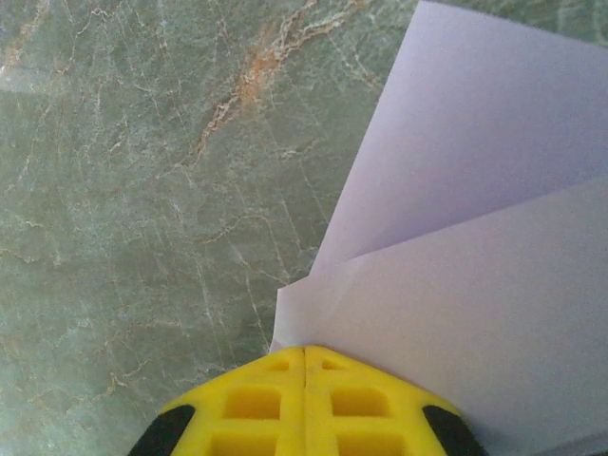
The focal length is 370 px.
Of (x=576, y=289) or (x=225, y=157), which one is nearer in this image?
(x=576, y=289)

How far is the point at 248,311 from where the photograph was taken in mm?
105

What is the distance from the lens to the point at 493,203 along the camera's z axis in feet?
0.20

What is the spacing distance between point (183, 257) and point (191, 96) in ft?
0.16

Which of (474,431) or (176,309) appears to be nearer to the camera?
(474,431)

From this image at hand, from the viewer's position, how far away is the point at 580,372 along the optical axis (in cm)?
5.6

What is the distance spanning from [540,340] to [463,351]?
0.49 inches

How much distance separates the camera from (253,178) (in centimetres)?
9.6

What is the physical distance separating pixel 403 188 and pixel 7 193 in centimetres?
24.2

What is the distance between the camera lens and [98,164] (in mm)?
145

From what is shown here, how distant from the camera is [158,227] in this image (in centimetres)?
12.6

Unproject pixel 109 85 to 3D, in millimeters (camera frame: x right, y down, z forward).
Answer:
(-70, -50, 131)

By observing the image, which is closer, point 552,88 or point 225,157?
point 552,88

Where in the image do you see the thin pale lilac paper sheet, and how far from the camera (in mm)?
(476, 219), 62 mm

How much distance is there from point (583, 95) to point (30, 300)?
0.27 metres

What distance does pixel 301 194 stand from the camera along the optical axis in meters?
0.09

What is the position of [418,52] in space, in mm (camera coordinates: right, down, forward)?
(20, -31, 67)

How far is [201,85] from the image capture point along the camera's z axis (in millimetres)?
102
